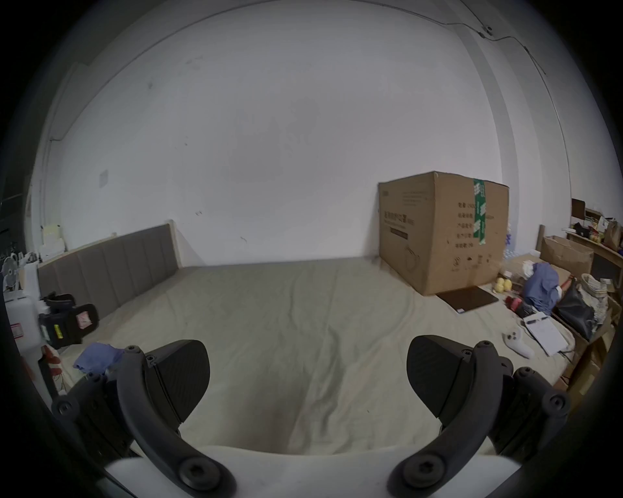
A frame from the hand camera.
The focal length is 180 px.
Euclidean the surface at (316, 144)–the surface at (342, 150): 17 cm
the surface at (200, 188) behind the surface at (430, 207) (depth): 50 cm
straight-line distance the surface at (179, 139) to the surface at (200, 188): 46 cm
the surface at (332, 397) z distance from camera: 30 cm
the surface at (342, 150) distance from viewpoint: 106 cm
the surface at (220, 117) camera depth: 97 cm
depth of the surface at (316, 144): 105 cm
